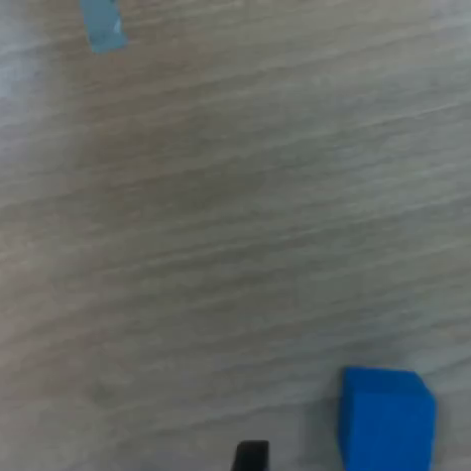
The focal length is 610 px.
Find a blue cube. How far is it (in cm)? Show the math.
Position in the image: (388, 405)
Endpoints: (340, 419), (433, 427)
Span in the image = sqrt((433 - 340)^2 + (427 - 419)^2) = 93 px
Real span: about 3.0 cm
Depth = focal length * real span / span in the image = 610 * 3.0 / 93 = 19.7 cm
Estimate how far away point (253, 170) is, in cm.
19.8
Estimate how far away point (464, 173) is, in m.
0.20
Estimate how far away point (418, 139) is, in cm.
20.0
